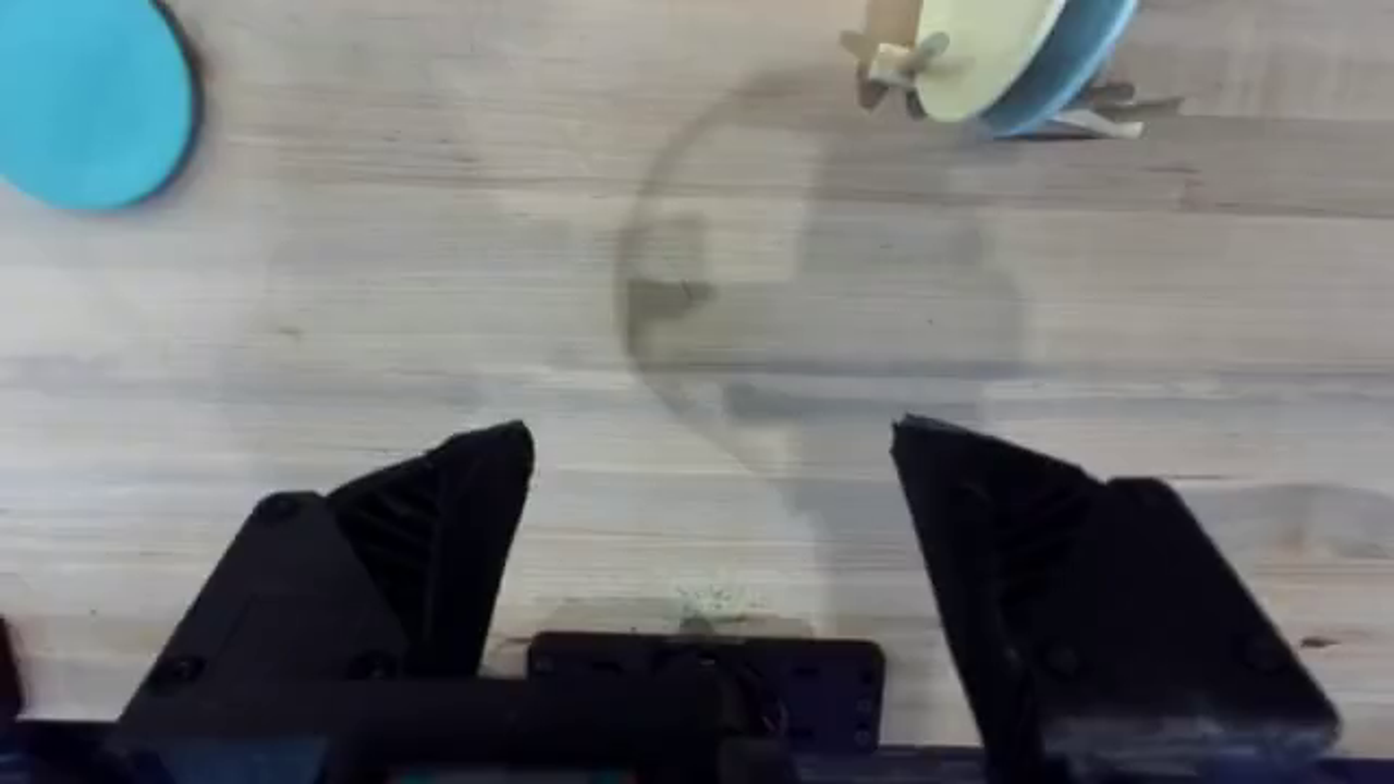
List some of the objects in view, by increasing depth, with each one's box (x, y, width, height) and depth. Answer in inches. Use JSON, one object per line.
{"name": "blue plate", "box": [980, 0, 157, 137], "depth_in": 10.7}
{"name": "yellow plate", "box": [917, 0, 148, 122], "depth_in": 11.6}
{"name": "turquoise round plate", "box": [0, 0, 196, 209], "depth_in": 14.6}

